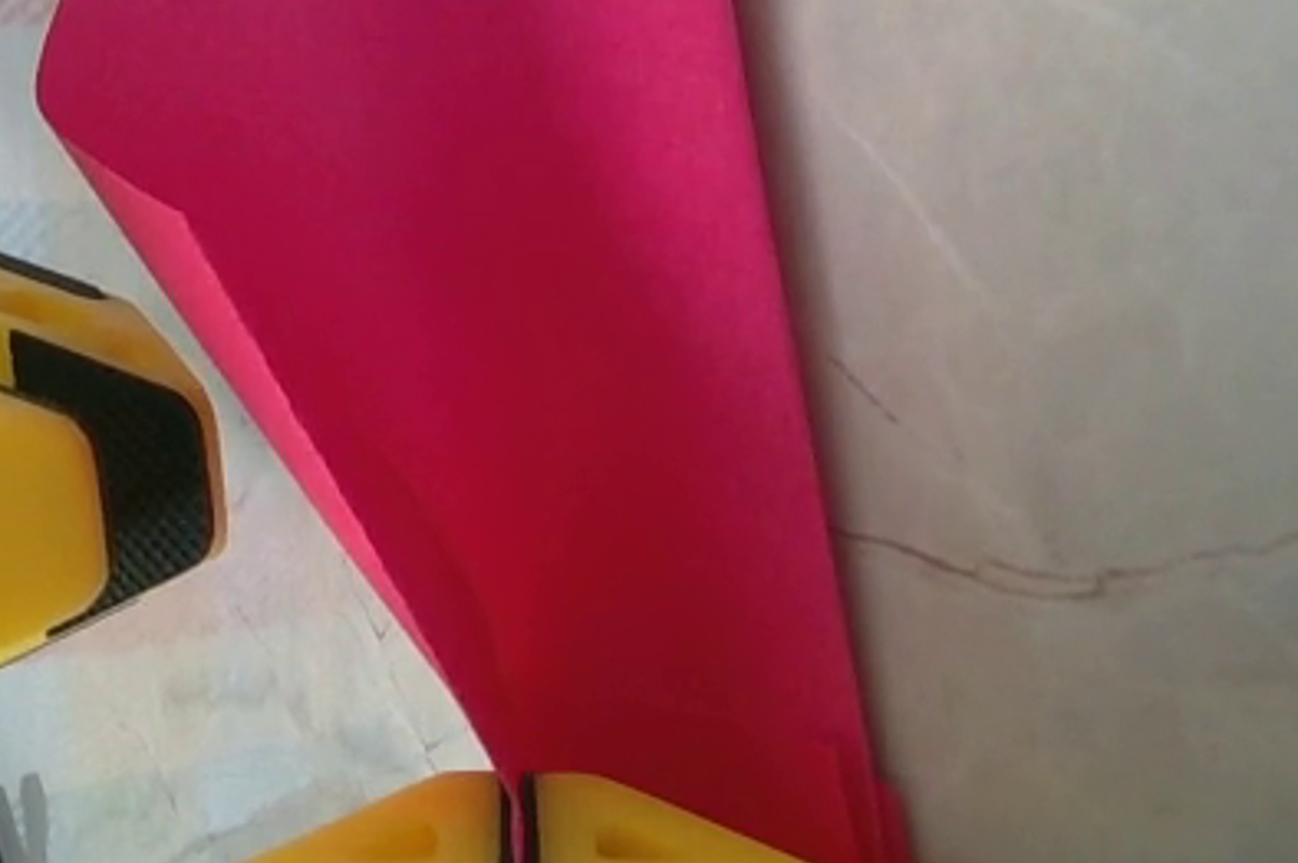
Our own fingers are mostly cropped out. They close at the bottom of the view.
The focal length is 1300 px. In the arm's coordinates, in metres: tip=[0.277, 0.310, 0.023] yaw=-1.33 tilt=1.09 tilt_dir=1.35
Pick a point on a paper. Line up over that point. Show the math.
Paper: at (396, 70)
Going straight down, the gripper lands at: (676, 802)
Gap right in the image: about -0.026 m
Gap up in the image: about 0.059 m
Image right, in the arm's axes = (cos(yaw), sin(yaw)) = (cos(-1.33), sin(-1.33)) = (0.238, -0.971)
Image up, in the arm's axes = (-sin(yaw), cos(yaw)) = (0.971, 0.238)
Move = gap right * image right + gap up * image up = -0.026 * (0.238, -0.971) + 0.059 * (0.971, 0.238) = (0.051, 0.039) m
Target = tip + move = (0.277, 0.310) + (0.051, 0.039) = (0.328, 0.349) m
Length of the move = sqrt(0.051^2 + 0.039^2) = 0.064 m
Already lined up (within 0.02 m)? 0.064 >= 0.02, so no
